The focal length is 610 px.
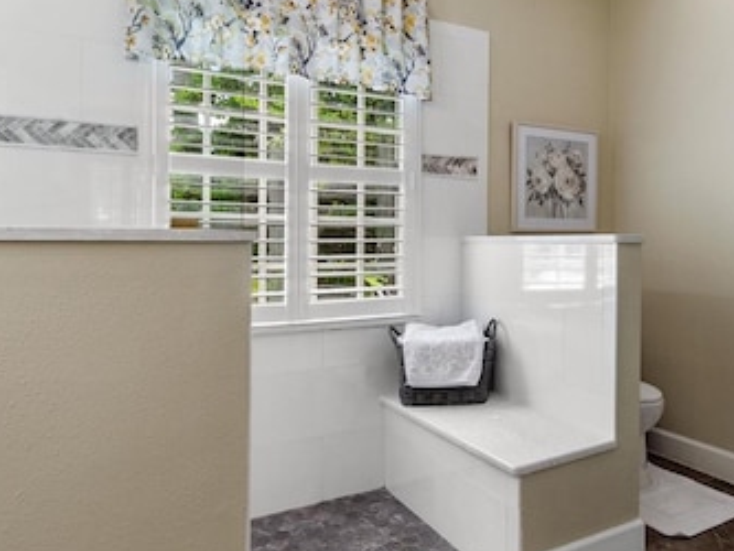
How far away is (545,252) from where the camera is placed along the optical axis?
237 centimetres

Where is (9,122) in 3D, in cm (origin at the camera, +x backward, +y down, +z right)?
(-232, -53, -115)

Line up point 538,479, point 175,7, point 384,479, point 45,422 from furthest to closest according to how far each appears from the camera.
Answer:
point 384,479 > point 175,7 > point 538,479 > point 45,422

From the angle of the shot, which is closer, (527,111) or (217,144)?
(217,144)

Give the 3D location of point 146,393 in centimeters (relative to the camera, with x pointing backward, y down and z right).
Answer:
(-151, 25, -46)

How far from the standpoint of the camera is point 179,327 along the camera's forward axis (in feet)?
4.97

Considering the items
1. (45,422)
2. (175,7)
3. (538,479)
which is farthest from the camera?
(175,7)

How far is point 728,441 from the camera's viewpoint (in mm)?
2659

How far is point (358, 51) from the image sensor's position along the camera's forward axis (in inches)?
106

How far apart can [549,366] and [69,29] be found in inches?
84.8

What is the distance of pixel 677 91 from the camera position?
2842 millimetres

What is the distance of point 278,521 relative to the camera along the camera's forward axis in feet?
8.82

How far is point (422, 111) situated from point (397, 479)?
170 cm

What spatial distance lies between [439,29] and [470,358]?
5.19ft

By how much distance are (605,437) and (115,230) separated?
1.67m

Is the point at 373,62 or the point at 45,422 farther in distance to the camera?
the point at 373,62

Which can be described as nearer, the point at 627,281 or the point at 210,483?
the point at 210,483

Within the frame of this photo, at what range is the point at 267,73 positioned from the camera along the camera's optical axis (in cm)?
262

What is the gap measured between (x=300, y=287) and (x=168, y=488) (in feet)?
4.32

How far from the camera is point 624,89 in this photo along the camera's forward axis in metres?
3.19

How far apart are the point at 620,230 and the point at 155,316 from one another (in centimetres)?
265

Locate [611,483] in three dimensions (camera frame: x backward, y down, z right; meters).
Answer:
(-2.08, 0.74, 0.88)

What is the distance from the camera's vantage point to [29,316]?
1417mm
